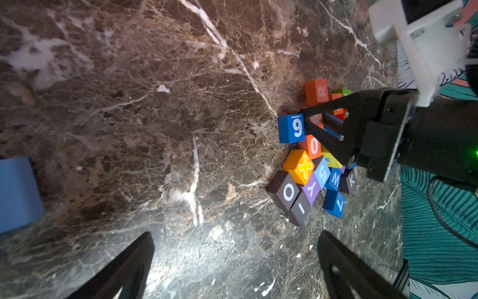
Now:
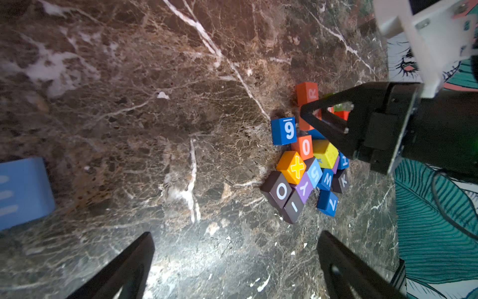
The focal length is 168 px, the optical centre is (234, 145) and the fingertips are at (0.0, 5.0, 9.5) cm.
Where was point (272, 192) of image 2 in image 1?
[279, 194]
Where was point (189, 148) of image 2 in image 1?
[191, 146]
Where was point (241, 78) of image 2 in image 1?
[247, 72]
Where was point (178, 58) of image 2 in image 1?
[180, 48]
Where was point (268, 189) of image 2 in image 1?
[275, 190]
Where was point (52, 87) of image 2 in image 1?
[38, 77]
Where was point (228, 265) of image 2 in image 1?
[232, 270]
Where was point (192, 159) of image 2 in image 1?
[195, 158]
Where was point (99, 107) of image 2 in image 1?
[93, 101]
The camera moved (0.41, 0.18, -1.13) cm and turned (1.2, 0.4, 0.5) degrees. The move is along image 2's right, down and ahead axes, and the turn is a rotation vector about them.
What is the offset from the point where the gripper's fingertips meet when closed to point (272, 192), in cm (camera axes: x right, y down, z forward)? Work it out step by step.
In image 1: (279, 194)
Lens distortion: small
Without the rotation = (279, 194) rotated by (-1.2, -0.4, -0.5) degrees = (278, 197)
Disparity in x = 278 - 272 = 6 px, too small to triangulate
Estimated depth ≈ 18.9 cm
Right of the camera ≈ 4.3 cm
Down from the camera ≈ 5.0 cm
Offset = (right, down, depth) - fingertips = (4.3, 5.0, 18.9) - (0.0, 5.0, 9.5) = (4.3, 0.0, 9.4) cm
Between the fingers? no
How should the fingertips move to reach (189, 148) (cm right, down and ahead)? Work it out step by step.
In image 1: (191, 146)
Lens distortion: small
Without the rotation = (191, 146) rotated by (-1.2, -0.4, -0.5) degrees = (190, 150)
Disparity in y = 150 - 148 = 2 px, too small to triangulate
Estimated depth ≈ 15.0 cm
Right of the camera = (x - centre x) · depth / focal length = (189 - 234) · 15.0 / 168 = -4.0 cm
Down from the camera = (y - centre y) · depth / focal length = (148 - 145) · 15.0 / 168 = 0.3 cm
Offset = (right, down, depth) - fingertips = (-4.0, 0.3, 15.0) - (0.0, 5.0, 9.5) = (-4.0, -4.7, 5.5) cm
Between the fingers? no
